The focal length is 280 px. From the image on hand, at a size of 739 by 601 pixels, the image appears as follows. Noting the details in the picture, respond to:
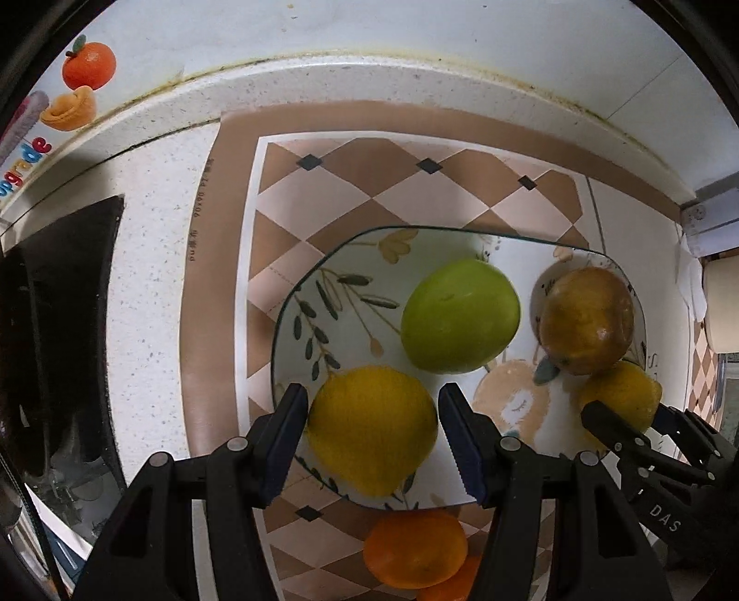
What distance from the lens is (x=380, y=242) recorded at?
0.474 ft

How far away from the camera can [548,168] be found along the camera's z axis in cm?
18.4

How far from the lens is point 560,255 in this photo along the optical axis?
0.495 feet

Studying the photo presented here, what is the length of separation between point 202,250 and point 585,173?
1.089 ft

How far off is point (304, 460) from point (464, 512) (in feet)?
0.410

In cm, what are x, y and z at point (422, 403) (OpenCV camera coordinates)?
(1.9, 3.2, 9.7)

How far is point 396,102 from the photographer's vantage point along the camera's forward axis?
0.572ft

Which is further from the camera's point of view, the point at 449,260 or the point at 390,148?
the point at 390,148

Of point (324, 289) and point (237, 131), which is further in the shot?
point (237, 131)

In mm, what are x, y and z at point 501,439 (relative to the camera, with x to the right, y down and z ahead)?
(38, 37, 71)

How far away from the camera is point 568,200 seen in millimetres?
183

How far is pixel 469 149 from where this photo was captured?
17.9 centimetres

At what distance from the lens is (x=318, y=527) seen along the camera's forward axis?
0.151m

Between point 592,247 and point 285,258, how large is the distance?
0.794 ft

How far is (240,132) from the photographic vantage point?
0.552 feet

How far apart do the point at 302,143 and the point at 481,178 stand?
13.1cm

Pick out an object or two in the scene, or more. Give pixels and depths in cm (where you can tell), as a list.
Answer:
- green apple [460, 321]: 11.2 cm
- dark brownish-red apple [585, 320]: 11.6 cm
- black stove [60, 324]
- checkered mat [351, 185]: 17.0 cm
- yellow lemon [372, 428]: 9.0 cm
- patterned glass plate [319, 296]

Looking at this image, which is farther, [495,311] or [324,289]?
[324,289]
